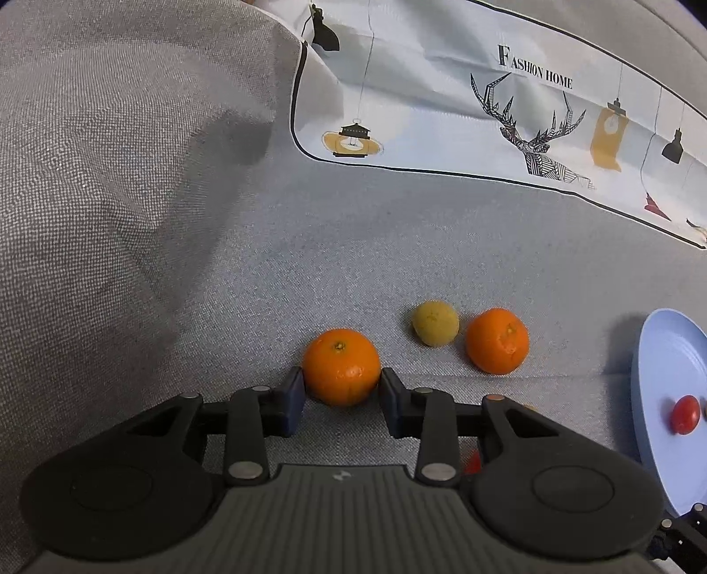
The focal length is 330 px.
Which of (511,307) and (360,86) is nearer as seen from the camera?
(511,307)

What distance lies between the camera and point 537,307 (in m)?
0.211

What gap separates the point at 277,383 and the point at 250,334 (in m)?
0.031

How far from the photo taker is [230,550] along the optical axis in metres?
0.038

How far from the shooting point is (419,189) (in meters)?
0.274

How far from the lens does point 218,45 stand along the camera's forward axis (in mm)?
135

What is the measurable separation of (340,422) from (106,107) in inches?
6.98

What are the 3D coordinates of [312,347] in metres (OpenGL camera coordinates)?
(-0.015, -0.023, -0.144)

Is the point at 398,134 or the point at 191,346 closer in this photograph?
the point at 191,346

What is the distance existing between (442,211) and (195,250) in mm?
195

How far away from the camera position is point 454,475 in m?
0.058

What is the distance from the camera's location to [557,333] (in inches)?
7.85

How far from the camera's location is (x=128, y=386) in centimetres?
10.5

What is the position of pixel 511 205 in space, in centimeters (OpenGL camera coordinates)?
(15.5, 8.4, -27.3)

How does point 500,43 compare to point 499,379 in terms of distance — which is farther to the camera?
point 500,43

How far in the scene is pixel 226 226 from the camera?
0.631 feet

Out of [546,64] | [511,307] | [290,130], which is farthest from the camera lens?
[546,64]

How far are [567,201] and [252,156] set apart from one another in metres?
0.317

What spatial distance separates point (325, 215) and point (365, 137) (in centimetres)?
15.4

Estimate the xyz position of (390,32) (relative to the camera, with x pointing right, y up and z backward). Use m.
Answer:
(0.051, 0.301, -0.285)

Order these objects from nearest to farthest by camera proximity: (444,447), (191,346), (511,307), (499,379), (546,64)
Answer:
1. (444,447)
2. (191,346)
3. (499,379)
4. (511,307)
5. (546,64)

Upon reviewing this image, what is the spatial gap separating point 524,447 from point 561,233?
0.272 metres

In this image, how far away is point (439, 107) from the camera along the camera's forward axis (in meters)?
0.352
